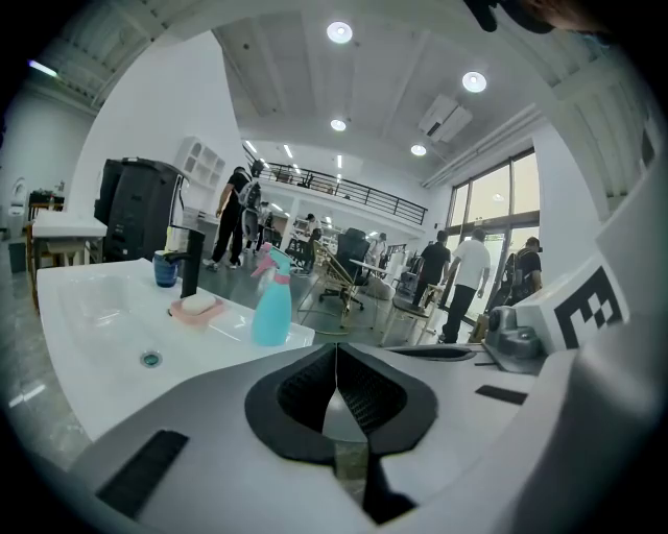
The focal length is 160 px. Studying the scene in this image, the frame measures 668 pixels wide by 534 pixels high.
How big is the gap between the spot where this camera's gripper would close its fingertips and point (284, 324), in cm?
24.0

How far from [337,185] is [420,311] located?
537.5 centimetres

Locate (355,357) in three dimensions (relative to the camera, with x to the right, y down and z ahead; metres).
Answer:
(0.012, 0.053, 0.083)

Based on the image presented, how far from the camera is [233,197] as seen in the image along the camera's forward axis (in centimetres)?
189.2

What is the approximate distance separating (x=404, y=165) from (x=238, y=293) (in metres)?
6.198

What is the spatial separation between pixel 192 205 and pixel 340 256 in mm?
2693

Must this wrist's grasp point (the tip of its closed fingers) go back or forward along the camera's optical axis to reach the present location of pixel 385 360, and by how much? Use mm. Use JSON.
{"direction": "back", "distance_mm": 32}

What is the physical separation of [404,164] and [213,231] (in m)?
6.048

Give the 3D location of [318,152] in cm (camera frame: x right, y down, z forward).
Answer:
(-56.9, -414.3, 500.0)

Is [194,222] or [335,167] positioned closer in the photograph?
[194,222]

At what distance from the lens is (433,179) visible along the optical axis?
15.304ft

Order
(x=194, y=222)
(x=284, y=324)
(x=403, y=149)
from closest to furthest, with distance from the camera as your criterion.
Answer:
(x=284, y=324)
(x=194, y=222)
(x=403, y=149)

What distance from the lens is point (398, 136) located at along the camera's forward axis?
3952mm

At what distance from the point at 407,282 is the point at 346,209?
10.571ft

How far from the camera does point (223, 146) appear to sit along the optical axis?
225.4cm

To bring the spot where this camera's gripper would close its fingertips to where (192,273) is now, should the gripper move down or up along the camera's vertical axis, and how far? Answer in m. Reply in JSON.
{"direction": "up", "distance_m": 0.034}

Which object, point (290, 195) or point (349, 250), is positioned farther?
point (290, 195)

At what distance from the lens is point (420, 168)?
4.739 m

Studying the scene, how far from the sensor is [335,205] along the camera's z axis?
17.428ft

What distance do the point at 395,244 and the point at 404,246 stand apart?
1.170 feet

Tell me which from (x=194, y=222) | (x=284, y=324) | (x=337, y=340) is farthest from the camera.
(x=194, y=222)

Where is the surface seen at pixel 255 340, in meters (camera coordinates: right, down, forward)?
(-0.160, 0.151, 0.282)

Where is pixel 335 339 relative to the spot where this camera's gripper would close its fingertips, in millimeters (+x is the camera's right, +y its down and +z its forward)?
(1, 564, 1139)

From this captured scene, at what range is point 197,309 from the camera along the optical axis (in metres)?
0.279

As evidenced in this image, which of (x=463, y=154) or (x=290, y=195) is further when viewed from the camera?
(x=290, y=195)

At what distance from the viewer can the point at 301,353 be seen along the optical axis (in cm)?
8.8

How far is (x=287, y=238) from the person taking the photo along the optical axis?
16.438 ft
